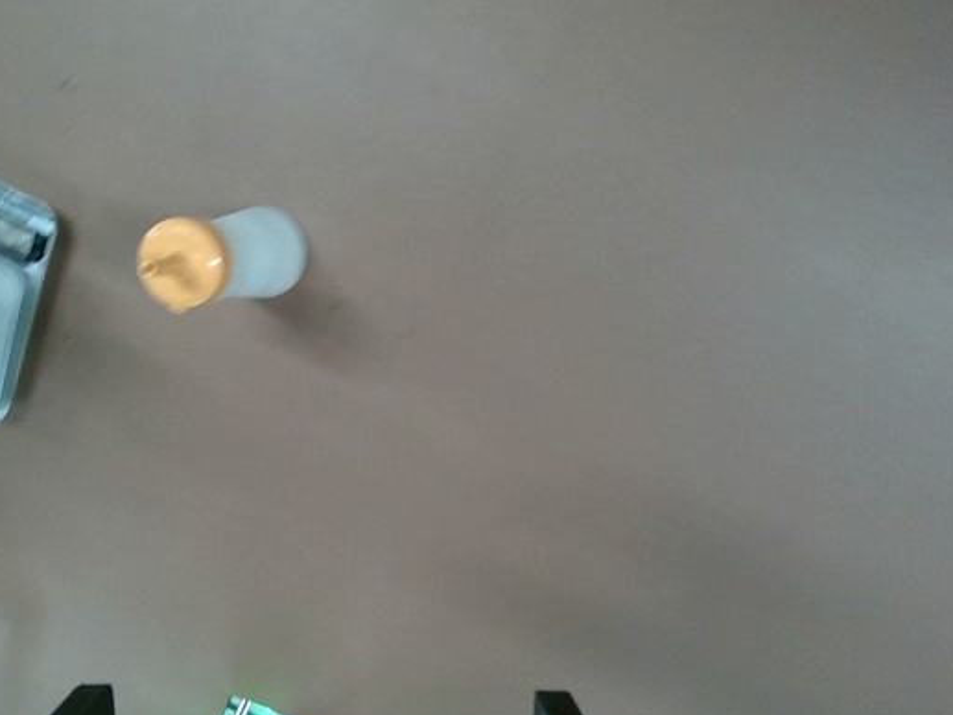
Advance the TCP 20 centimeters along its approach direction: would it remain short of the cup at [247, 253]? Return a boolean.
True

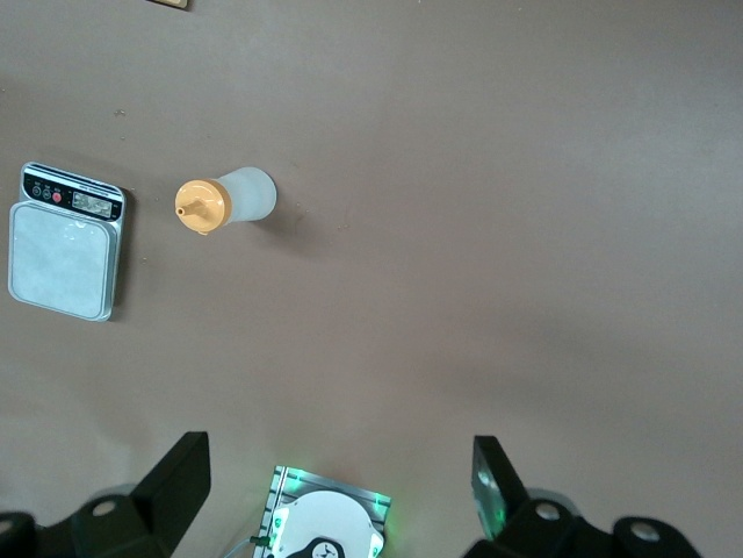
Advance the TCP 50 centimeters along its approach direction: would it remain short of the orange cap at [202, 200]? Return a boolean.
False

